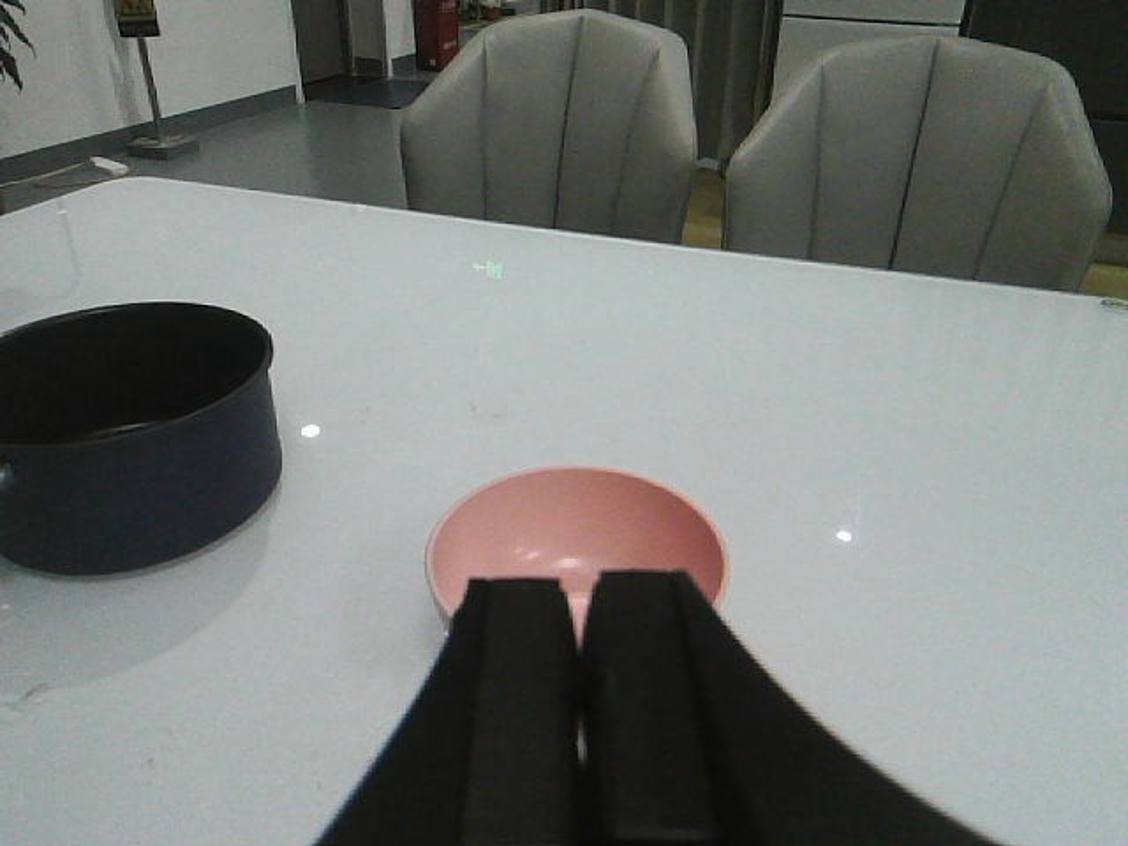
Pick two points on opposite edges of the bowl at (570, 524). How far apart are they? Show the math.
True span: about 13.3 cm
Opposite edges: (427, 550), (723, 550)
Span in the image = 723 - 427 = 296 px
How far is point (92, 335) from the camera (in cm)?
53.6
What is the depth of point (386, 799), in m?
0.074
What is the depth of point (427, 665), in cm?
40.1
